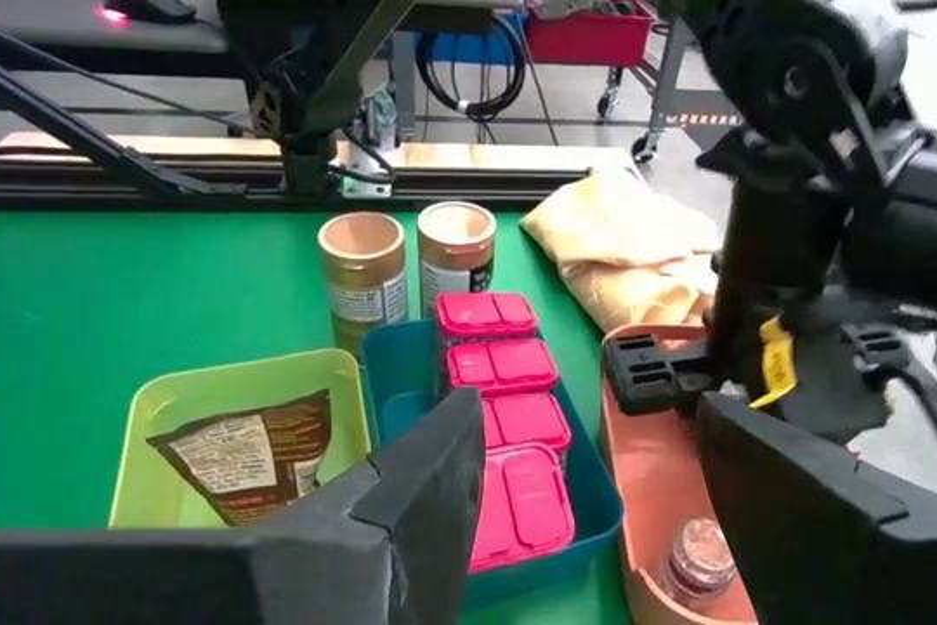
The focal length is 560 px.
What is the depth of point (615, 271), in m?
0.51
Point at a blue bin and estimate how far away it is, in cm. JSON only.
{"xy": [401, 346], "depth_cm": 40.7}
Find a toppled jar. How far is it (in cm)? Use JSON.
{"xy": [698, 572], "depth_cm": 29.7}
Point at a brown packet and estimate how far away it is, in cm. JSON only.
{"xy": [243, 453], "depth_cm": 30.2}
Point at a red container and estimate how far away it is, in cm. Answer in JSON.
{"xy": [524, 523], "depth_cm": 23.5}
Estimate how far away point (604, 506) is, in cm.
32.4
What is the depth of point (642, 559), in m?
0.35
